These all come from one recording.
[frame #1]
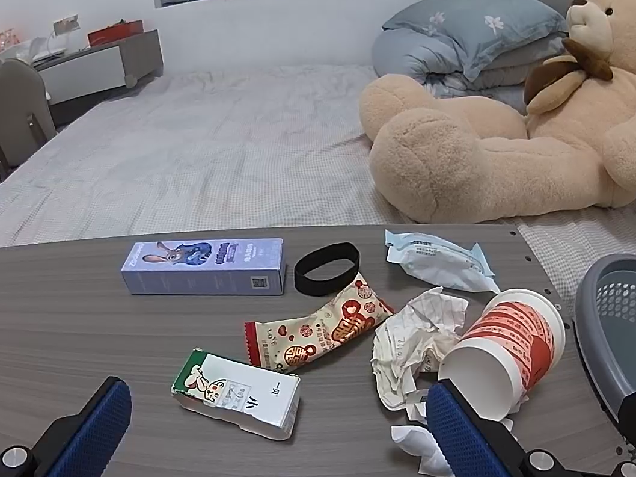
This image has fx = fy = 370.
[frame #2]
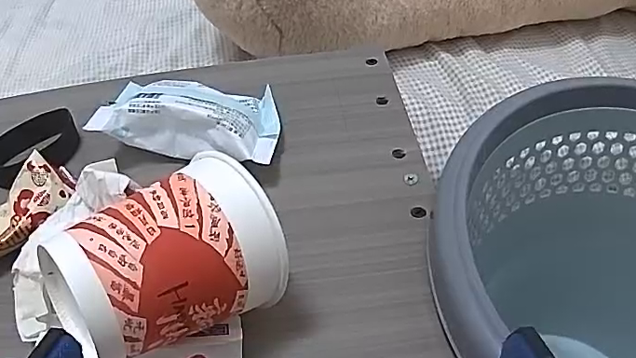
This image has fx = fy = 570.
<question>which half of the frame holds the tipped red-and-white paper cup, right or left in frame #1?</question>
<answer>Right</answer>
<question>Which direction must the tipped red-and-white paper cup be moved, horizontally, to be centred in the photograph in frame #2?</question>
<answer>Right</answer>
